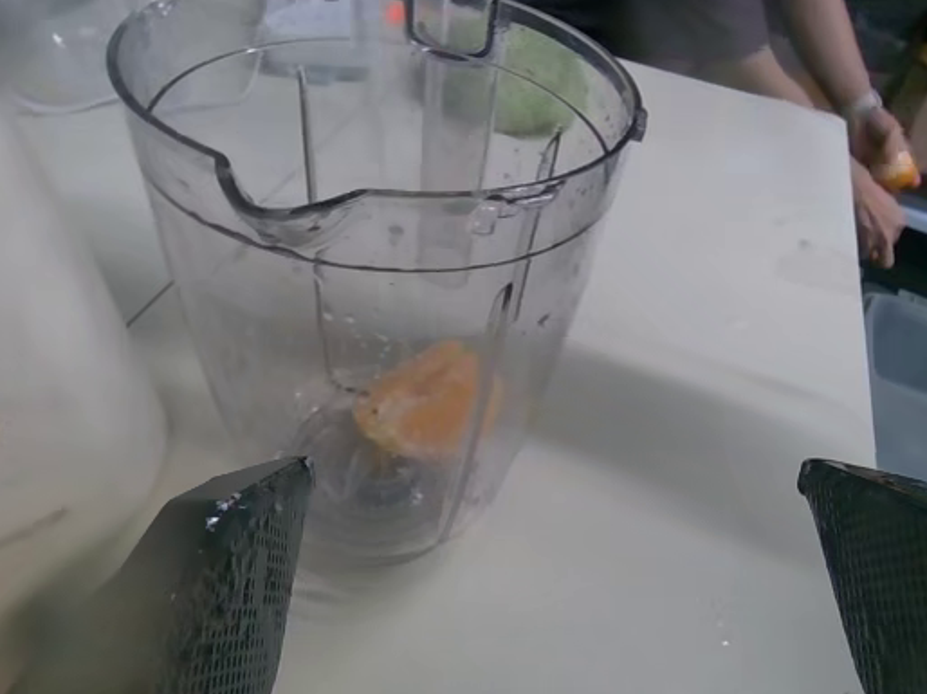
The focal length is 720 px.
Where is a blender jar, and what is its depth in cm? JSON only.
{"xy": [379, 224], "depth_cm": 13.7}
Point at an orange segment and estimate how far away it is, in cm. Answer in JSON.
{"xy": [415, 413], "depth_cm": 20.0}
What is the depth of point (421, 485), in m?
0.234
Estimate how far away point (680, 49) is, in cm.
86.9
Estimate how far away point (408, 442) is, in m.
0.212
